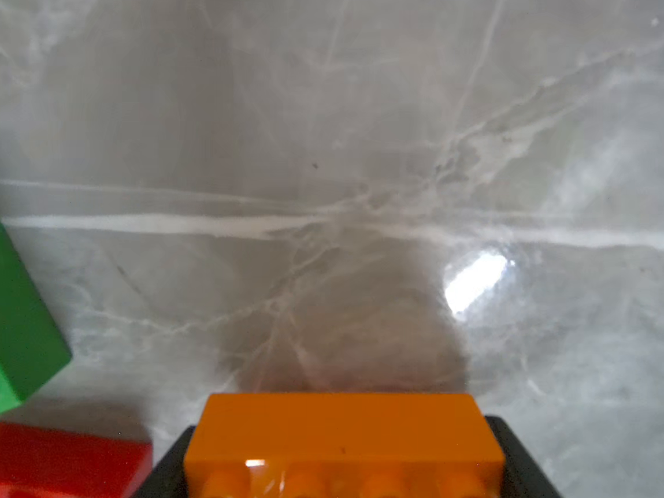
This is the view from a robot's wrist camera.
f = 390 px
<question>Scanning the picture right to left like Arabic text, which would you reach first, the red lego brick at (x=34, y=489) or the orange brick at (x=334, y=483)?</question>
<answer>the orange brick</answer>
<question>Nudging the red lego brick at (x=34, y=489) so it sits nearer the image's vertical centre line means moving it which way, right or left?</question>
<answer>right</answer>
